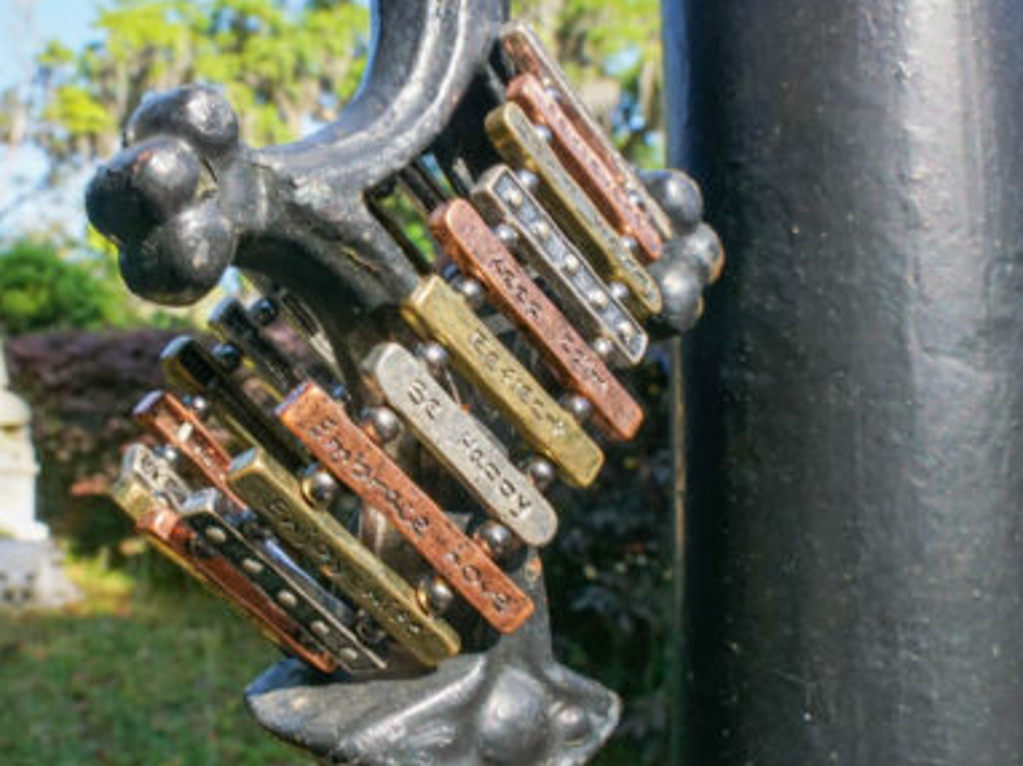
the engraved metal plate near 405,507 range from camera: 16 cm
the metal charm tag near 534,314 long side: 4 cm
